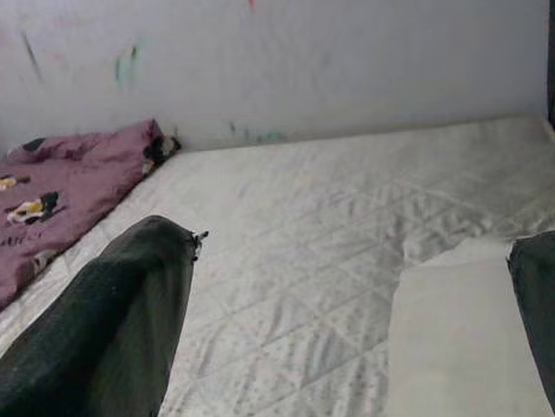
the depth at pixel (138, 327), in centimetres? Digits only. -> 7.3
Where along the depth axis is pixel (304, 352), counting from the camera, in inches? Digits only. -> 24.6
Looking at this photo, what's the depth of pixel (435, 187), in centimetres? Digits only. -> 93.3
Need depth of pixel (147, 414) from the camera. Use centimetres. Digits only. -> 7.8
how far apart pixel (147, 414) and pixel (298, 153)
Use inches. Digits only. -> 46.9
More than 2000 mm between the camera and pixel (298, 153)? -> no
